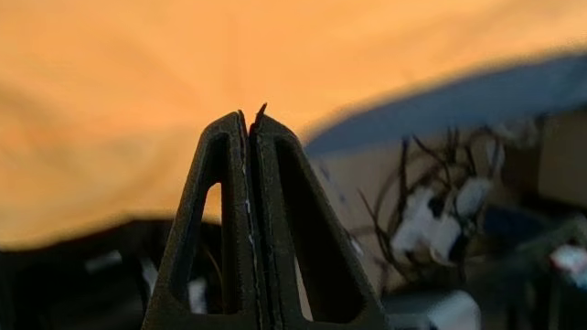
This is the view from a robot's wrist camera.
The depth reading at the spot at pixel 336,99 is 32 cm.
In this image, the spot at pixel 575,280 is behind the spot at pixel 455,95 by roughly 14 cm.
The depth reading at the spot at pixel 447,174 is 131 cm.
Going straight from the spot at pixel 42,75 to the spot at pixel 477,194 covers 126 cm.
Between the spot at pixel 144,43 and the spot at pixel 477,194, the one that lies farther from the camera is the spot at pixel 477,194.
